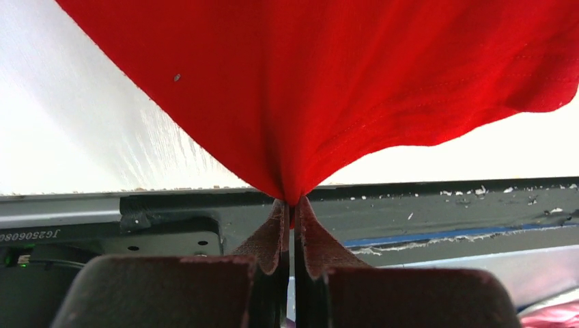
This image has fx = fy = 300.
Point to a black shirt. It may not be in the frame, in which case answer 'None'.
None
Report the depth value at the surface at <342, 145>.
139 millimeters
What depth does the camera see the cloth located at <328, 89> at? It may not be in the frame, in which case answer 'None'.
114 millimeters
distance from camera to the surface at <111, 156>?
130 millimeters
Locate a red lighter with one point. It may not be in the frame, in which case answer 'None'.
None
